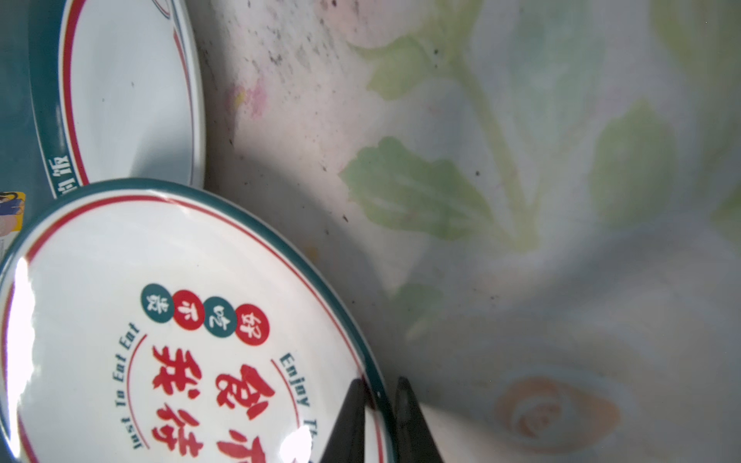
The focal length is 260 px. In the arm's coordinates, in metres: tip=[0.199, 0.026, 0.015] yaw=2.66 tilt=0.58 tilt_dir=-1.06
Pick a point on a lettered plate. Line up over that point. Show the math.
Lettered plate: at (183, 346)
Where the gripper would land: (386, 372)
Gap right in the picture ~ -0.091 m
Gap up in the picture ~ -0.001 m
Picture right, in the arm's axes = (cos(yaw), sin(yaw)) = (cos(2.66), sin(2.66)) = (-0.886, 0.463)
Picture up, in the arm's axes = (-sin(yaw), cos(yaw)) = (-0.463, -0.886)
Move = gap right * picture right + gap up * picture up = -0.091 * (-0.886, 0.463) + (-0.001) * (-0.463, -0.886) = (0.081, -0.041) m
Goal = tip + move = (0.199, 0.026) + (0.081, -0.041) = (0.280, -0.015) m
Length of the move = sqrt(0.081**2 + (-0.041)**2) = 0.091 m
Lined up already (within 0.02 m)? 0.091 >= 0.02, so no
